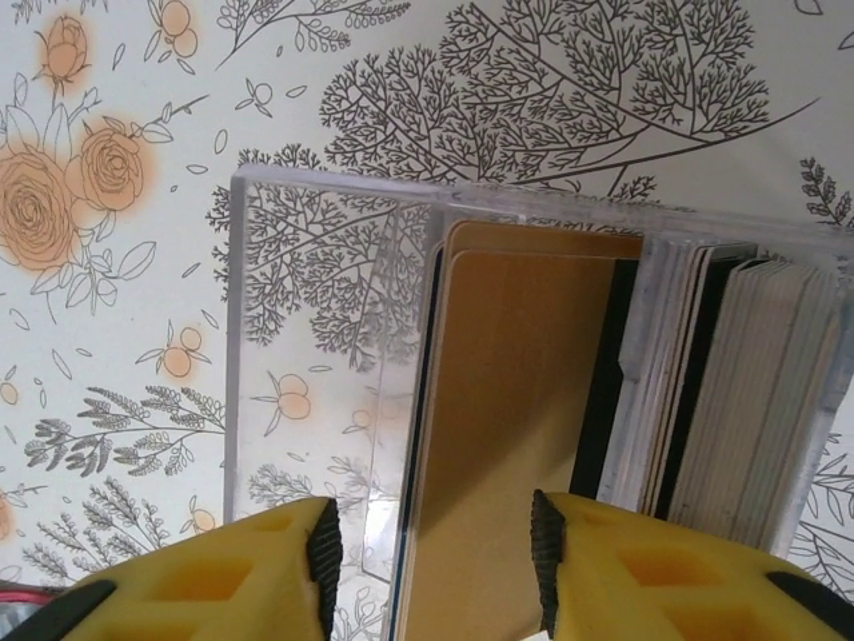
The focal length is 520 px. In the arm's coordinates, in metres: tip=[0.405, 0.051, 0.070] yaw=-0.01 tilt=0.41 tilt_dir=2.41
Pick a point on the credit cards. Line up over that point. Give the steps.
Credit cards: at (521, 441)
Where the gripper would land: (437, 518)
Error right in the picture ≈ 0.014 m
Error up in the picture ≈ 0.013 m
Picture right, in the arm's axes = (cos(yaw), sin(yaw)) = (cos(-0.01), sin(-0.01)) = (1.000, -0.010)
Picture up, in the arm's axes = (-sin(yaw), cos(yaw)) = (0.010, 1.000)
Move = error right × picture right + error up × picture up = 0.014 × (1.000, -0.010) + 0.013 × (0.010, 1.000) = (0.014, 0.013) m
Target = tip + move = (0.405, 0.051) + (0.014, 0.013) = (0.419, 0.064) m
Distance to move = √(0.014² + 0.013²) = 0.019 m
Lined up before the move (within 0.02 m)? 0.019 < 0.02, so yes
